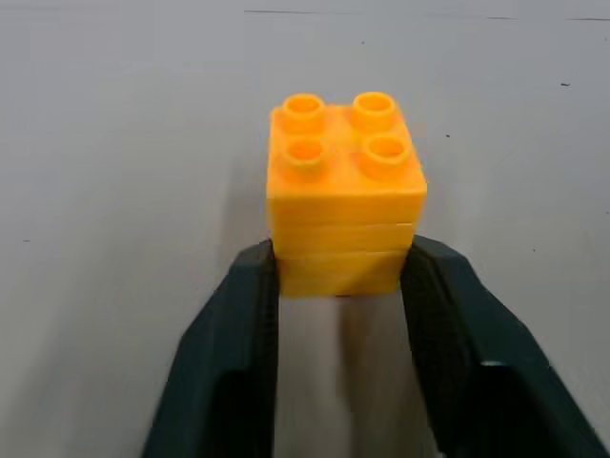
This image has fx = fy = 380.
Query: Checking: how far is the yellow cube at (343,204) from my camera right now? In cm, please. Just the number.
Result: 7.7
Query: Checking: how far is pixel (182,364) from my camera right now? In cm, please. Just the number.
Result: 6.2
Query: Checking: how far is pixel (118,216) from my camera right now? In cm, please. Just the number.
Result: 11.5
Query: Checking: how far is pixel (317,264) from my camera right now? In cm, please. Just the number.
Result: 9.1
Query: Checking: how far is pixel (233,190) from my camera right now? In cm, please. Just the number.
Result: 12.4
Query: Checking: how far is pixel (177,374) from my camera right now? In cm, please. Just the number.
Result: 6.1
